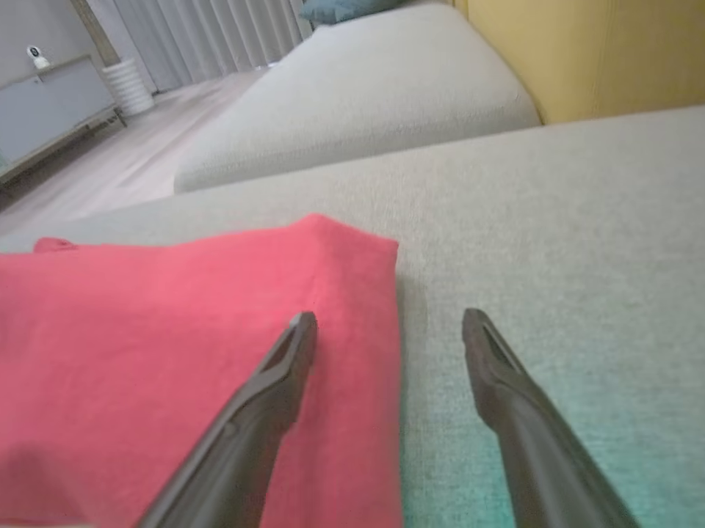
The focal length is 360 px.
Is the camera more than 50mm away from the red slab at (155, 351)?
yes
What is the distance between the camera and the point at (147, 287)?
13.2cm
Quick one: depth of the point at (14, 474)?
10.0cm
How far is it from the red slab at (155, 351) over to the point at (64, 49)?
374.5cm
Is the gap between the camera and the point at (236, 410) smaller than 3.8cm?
no
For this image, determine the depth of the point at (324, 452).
9.1cm
